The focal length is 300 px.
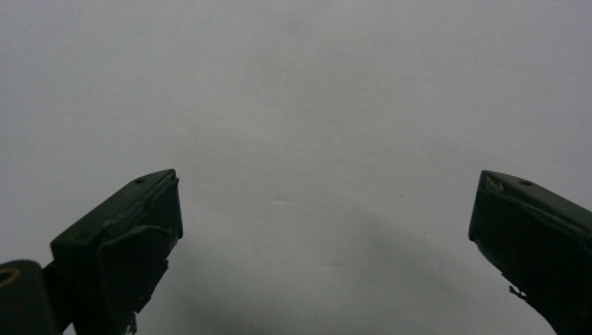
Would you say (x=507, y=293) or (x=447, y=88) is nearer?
(x=507, y=293)

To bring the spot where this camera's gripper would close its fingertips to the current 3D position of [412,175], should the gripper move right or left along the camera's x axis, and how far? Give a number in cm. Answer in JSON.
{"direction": "right", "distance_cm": 4.6}

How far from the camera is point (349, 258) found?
13.1 cm

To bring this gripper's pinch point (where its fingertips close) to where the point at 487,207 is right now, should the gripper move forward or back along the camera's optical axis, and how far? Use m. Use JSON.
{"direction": "back", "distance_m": 0.030}

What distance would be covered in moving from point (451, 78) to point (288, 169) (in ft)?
0.318

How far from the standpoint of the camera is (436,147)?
0.474ft

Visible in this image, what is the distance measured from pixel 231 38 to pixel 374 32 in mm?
81

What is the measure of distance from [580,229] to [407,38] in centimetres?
13.4

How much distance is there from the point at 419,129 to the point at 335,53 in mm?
61

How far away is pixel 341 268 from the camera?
130 mm

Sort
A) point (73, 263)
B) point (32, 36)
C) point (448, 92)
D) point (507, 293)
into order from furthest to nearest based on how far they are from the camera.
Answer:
1. point (32, 36)
2. point (448, 92)
3. point (507, 293)
4. point (73, 263)

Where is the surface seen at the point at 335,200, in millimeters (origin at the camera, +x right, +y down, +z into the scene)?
(19, 15, 139)

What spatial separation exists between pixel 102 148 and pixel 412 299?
6.52 inches

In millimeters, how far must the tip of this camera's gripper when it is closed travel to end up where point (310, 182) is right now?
31

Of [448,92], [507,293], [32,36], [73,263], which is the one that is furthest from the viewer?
[32,36]

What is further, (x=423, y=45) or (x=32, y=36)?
(x=32, y=36)

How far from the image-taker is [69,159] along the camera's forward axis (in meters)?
0.157

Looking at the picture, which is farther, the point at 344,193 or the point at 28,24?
the point at 28,24

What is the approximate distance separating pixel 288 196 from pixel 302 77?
0.065 meters

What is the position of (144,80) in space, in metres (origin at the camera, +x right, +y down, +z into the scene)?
(-0.084, -0.049, 0.168)

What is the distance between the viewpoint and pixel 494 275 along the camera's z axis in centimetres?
12.5

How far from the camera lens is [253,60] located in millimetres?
167

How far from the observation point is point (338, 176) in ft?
0.469

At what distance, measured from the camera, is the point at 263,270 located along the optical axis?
5.20 inches

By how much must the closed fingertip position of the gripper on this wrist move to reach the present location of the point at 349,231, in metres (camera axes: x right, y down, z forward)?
(0.015, 0.020, 0.022)

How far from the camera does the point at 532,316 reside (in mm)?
120

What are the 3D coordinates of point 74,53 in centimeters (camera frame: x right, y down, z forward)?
(-13.1, -6.8, 17.9)
